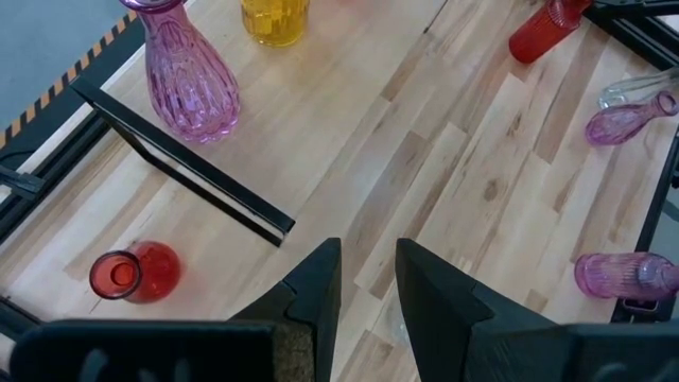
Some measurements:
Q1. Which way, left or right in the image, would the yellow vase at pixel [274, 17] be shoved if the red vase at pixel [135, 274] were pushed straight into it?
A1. Right

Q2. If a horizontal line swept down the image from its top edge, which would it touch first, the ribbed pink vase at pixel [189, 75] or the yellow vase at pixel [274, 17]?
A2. The yellow vase

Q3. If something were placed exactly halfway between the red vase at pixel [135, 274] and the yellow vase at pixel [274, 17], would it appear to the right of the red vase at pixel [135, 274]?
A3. Yes

